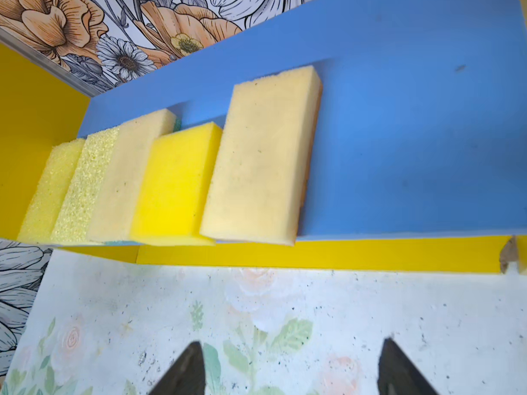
Hey, is the hand aimed at the blue board at x=435, y=149 to within about 0.04 m? (Y/N)
N.
Hey, is the yellow sponge at x=44, y=205 within 0.2 m of your fingertips right now? (Y/N)
N.
how far do the fingers have to go forward to get to the blue board at x=435, y=149
Measure in m. No need to be exact.
~0.09 m.
